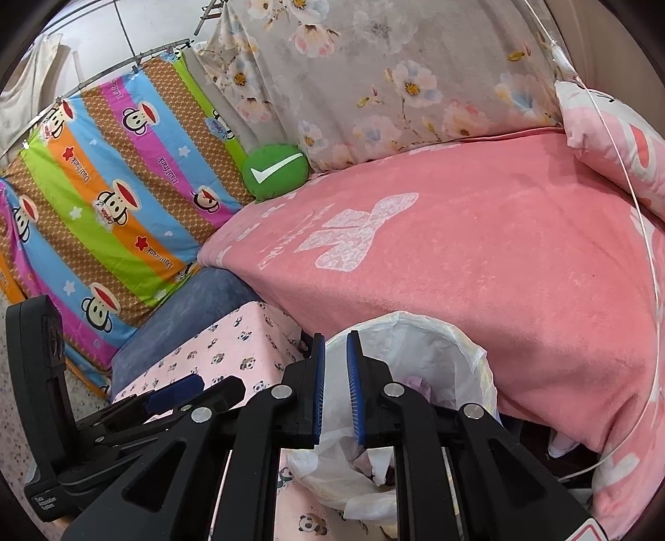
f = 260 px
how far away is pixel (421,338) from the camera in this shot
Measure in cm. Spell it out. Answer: Thirty-three centimetres.
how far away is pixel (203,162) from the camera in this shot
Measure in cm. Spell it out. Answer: One hundred six centimetres.
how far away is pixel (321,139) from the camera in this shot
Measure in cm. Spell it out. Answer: One hundred three centimetres.
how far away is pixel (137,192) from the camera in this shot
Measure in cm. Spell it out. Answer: Eighty-four centimetres.
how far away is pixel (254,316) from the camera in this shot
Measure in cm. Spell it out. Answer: Fifty-five centimetres.
